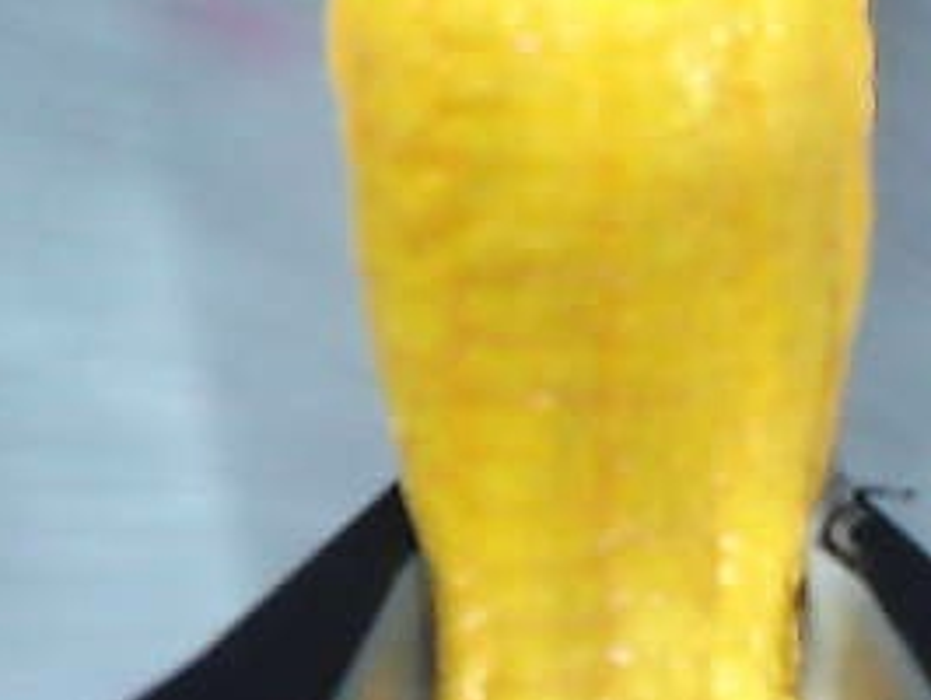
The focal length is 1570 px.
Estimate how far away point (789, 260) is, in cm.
11.8
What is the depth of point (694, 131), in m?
0.111
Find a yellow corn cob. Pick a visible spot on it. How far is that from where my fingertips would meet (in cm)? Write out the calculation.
Where the fingertips would meet: pixel (625, 520), depth ≈ 13.4 cm
Yellow corn cob: pixel (593, 19), depth ≈ 10.9 cm
Ahead = object depth - fingertip depth = 10.9 - 13.4 = -2.5 cm
Right of the fingertips ≈ -0.2 cm
Down from the fingertips ≈ -4.0 cm
Distance = sqrt(ahead^2 + right^2 + down^2) = sqrt((-2.5)^2 + (-0.2)^2 + (-4.0)^2) = 4.7 cm
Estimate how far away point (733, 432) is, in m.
0.119
